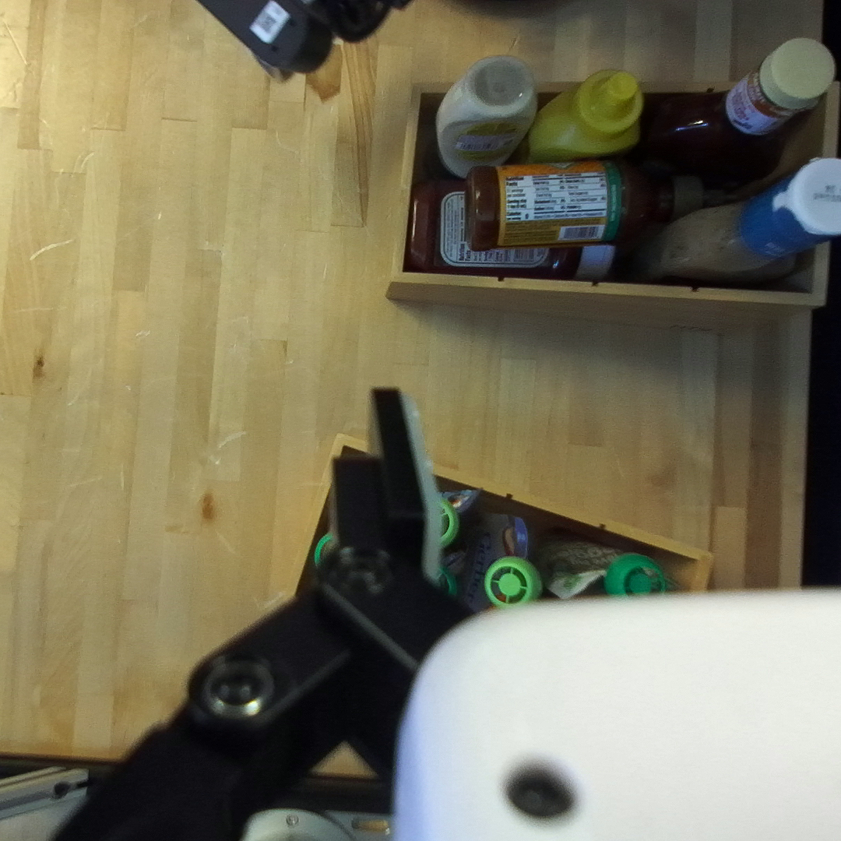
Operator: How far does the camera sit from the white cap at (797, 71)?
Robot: About 433 millimeters
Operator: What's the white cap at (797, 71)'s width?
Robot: About 34 millimeters
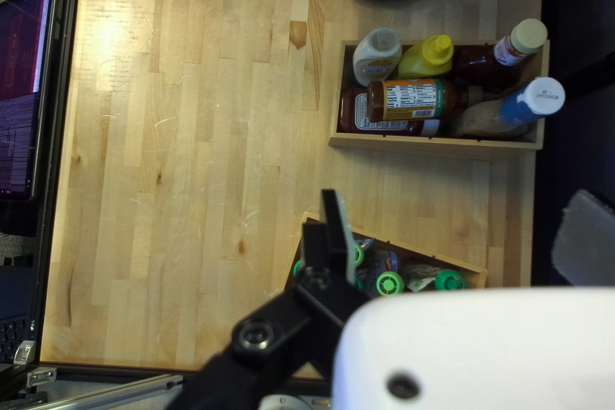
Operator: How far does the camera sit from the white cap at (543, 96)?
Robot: About 428 millimeters
